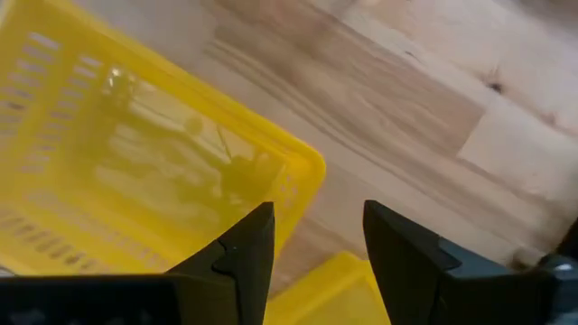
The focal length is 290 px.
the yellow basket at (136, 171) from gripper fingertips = 136 mm
